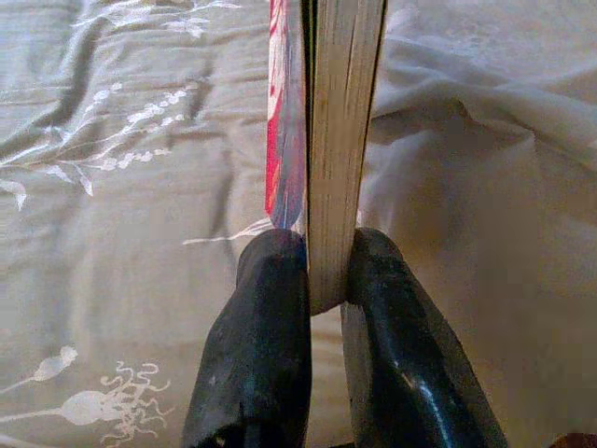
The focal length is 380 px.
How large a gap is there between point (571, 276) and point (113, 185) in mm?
296

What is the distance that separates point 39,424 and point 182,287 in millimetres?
112

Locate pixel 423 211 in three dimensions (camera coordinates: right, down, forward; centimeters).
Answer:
(6.9, -0.6, 20.5)

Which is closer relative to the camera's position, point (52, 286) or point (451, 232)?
point (451, 232)

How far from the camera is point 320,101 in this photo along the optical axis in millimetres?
65

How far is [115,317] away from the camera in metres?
0.242

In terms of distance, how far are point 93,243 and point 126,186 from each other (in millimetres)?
49

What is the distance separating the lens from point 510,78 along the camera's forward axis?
0.212m

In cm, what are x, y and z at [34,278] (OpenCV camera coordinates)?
(-17.8, 3.7, 25.1)

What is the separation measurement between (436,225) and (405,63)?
10.8cm

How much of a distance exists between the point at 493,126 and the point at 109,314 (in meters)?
0.256

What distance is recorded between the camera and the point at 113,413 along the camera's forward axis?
22.7cm

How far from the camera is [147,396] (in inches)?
9.03

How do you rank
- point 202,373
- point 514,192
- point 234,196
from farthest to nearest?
point 234,196
point 514,192
point 202,373

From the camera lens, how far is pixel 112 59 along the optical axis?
1.113 feet

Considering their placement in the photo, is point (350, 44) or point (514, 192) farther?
point (514, 192)

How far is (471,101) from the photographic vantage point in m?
0.206

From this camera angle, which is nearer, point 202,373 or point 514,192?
point 202,373

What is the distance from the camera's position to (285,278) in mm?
70

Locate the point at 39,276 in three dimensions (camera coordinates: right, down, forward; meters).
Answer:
(-0.174, 0.036, 0.252)

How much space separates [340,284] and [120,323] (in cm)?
20.5

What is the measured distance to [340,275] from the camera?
8.4cm

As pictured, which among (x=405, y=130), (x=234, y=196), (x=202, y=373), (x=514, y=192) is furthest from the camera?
(x=234, y=196)
